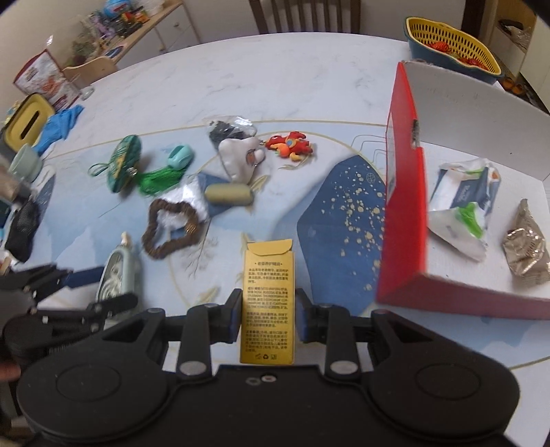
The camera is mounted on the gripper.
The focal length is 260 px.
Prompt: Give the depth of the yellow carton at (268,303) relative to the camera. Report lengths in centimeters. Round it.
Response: 13 cm.

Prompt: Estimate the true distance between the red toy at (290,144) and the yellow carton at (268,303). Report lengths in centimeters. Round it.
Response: 21 cm.

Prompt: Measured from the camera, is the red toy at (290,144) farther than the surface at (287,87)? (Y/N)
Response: N.

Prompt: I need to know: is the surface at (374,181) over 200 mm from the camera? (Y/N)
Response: Y.

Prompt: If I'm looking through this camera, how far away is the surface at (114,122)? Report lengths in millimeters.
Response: 413 mm.

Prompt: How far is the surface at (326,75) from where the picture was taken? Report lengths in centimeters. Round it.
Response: 35 cm.

